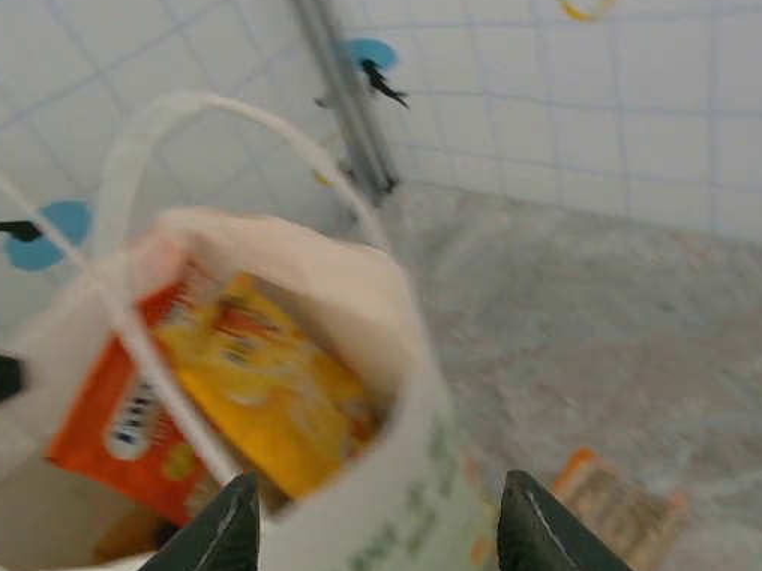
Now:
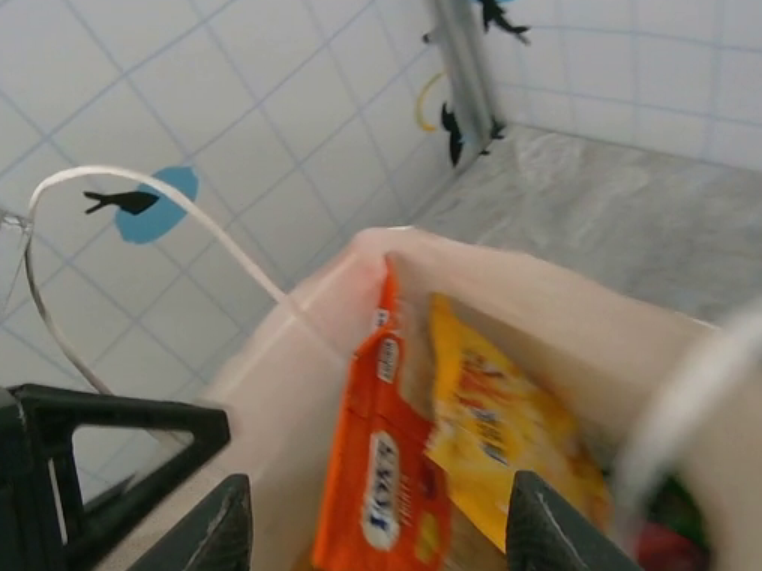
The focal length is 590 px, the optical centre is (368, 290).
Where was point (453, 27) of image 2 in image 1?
[343, 93]
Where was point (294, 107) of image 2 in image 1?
[189, 154]
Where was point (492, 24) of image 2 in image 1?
[378, 91]
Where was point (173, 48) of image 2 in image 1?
[69, 95]
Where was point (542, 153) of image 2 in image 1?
[424, 203]
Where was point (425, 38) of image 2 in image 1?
[318, 102]
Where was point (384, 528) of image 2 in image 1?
[131, 442]
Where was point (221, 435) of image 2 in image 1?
[13, 380]
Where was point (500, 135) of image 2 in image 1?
[393, 190]
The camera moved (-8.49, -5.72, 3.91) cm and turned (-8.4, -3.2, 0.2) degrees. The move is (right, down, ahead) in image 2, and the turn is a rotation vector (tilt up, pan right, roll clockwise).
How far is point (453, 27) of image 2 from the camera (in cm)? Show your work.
Match in image 1: (343, 93)
Lens distortion: small
Without the rotation = (343, 93) rotated by (8.4, 3.2, -0.2) degrees = (375, -9)
Disparity in x = 375 - 453 = -78 px
Pixels from centre = 375 - 368 = 7 px
Depth = (focal length * move right - pixels from centre * move ahead) / disparity = (590 * (-8.49) - 7 * 3.91) / (-78) = (-5009.1 - 27.37) / (-78) = -5036.47 / (-78) = 64.6 cm
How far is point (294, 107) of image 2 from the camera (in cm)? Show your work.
Match in image 1: (189, 154)
Lens distortion: small
Without the rotation = (189, 154) rotated by (8.4, 3.2, -0.2) degrees = (217, 63)
Disparity in x = 217 - 294 = -77 px
Pixels from centre = 217 - 368 = -151 px
Depth = (focal length * move right - pixels from centre * move ahead) / disparity = (590 * (-8.49) - (-151) * 3.91) / (-77) = (-5009.1 - (-590.41)) / (-77) = -4418.69 / (-77) = 57.4 cm
